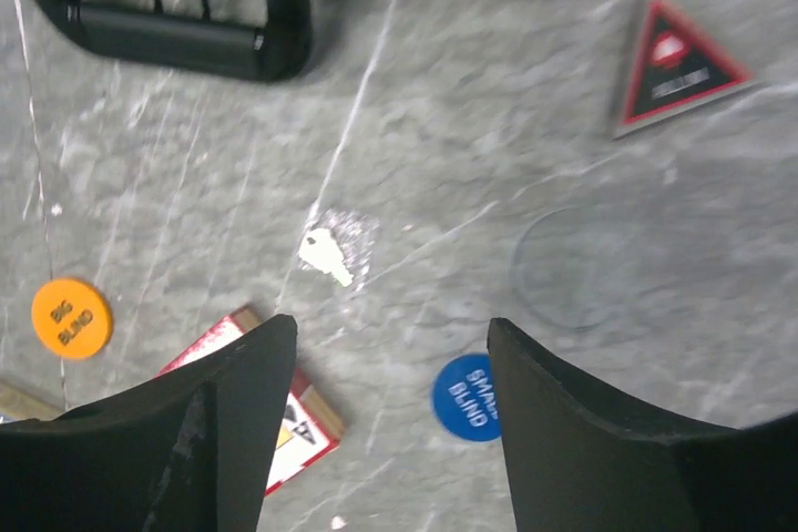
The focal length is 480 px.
Work out how far left or right the blue disc is from the claw. Use a full sentence.
=> To be in line with the blue disc, the fingertips should slide 0.035 metres right.
Are you pointing at the red triangle closely enough that the miss is under 0.05 metres?
=> no
How much further along its pointing direction must the tool tip go to reach the level of the blue disc? Use a full sentence.
=> For the fingertips to be even with the blue disc, the arm must advance 0.032 metres.
how far forward along the gripper's axis is the red triangle relative to the finger tips
Use a full sentence.
=> Along where the gripper points, the separation between its tips and the red triangle is 0.124 metres.
